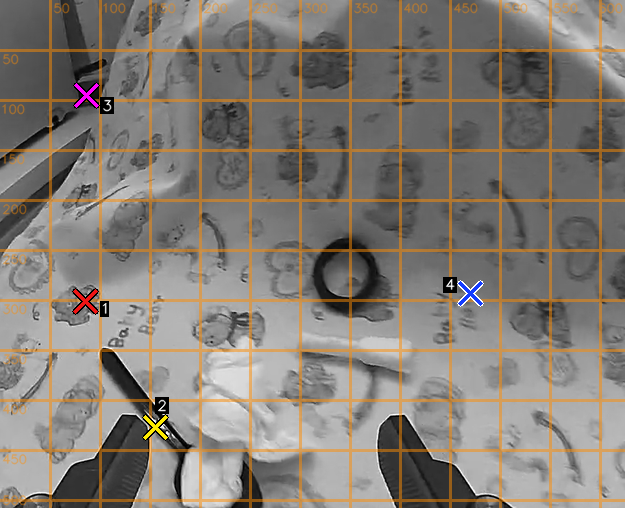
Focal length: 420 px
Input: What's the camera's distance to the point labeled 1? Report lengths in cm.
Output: ~22.2 cm
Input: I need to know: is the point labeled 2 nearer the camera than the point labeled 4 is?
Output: yes
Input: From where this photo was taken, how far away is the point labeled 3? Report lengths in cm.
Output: ~45.7 cm
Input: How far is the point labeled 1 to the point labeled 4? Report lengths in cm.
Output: ~21.8 cm
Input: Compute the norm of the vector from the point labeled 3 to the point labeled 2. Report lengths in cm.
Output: ~46.5 cm
